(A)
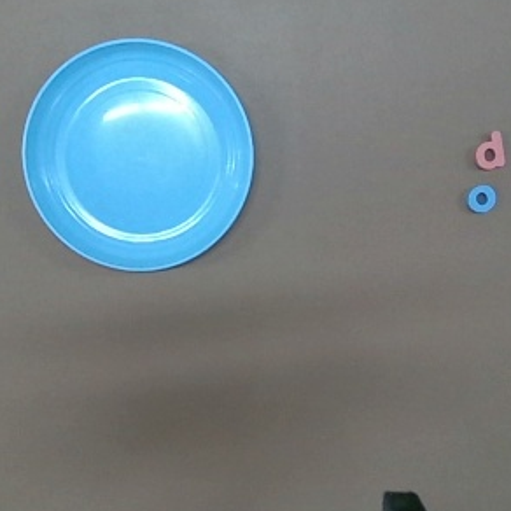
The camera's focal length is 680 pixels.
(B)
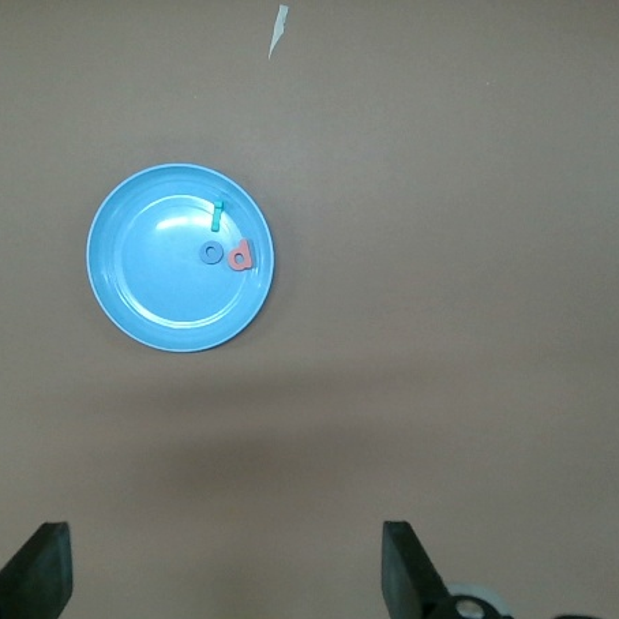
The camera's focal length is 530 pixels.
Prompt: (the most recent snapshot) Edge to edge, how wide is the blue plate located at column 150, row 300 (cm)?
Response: My estimate is 19.9cm.

